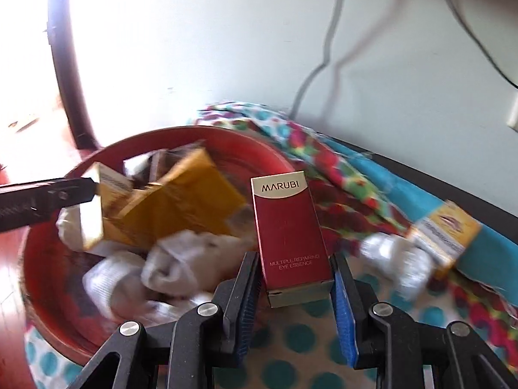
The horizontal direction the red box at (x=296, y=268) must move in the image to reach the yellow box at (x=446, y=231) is right.
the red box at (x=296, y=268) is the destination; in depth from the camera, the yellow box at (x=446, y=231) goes closer
